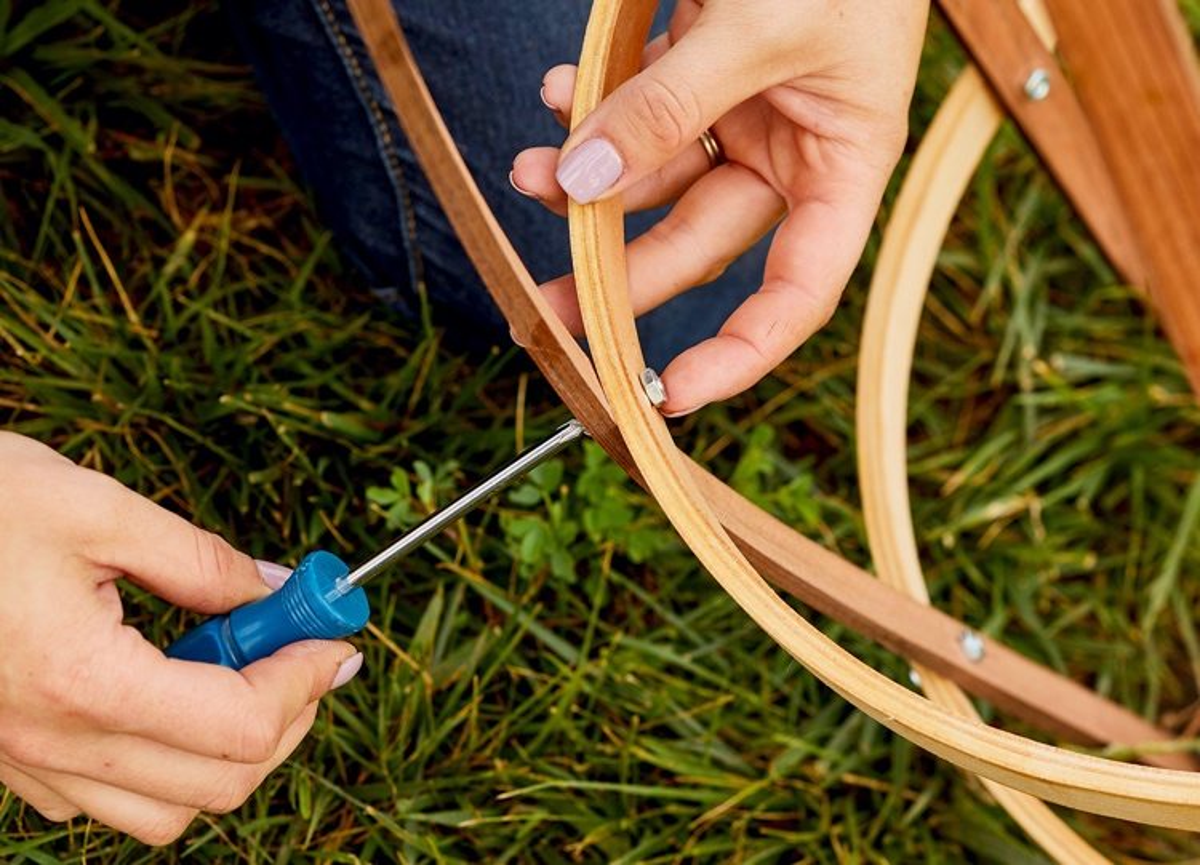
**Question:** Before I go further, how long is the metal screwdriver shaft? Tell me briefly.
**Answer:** close to 81 millimeters

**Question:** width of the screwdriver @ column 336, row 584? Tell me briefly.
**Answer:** Close to 23 millimeters.

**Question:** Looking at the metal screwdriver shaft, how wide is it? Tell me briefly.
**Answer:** Probably around 4 millimeters.

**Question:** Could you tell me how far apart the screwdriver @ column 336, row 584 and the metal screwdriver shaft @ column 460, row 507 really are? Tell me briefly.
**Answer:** 38 millimeters

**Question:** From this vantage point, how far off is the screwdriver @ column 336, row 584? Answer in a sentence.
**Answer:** It's about 515 millimeters away.

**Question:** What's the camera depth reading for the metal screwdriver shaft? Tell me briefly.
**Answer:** Somewhere near 524 millimeters.

